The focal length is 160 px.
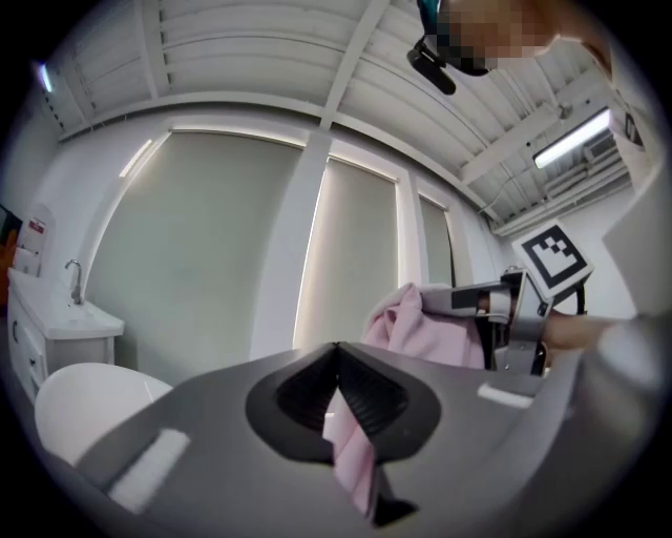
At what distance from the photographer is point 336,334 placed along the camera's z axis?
97.4 cm

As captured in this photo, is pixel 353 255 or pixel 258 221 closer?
pixel 258 221

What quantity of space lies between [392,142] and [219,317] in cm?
196.1

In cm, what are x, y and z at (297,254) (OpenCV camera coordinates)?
(-23.8, -6.7, 86.5)

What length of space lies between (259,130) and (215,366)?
183.9 cm

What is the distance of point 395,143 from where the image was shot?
125.3cm

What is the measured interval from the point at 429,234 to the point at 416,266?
67.3 cm

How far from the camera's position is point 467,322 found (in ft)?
0.454

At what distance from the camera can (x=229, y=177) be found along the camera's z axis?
0.958 meters

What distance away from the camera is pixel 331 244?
1118mm

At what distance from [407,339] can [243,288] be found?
944 millimetres

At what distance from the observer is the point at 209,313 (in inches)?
28.83

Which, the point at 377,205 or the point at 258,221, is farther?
the point at 377,205

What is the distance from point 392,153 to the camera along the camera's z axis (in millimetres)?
1417

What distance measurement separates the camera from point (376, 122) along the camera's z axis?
1.187m

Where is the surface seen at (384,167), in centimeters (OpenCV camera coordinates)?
(45.2, -100.8, 142.2)

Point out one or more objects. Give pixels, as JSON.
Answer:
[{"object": "cloth", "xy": [353, 447]}]

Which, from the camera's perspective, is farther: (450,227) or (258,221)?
(450,227)
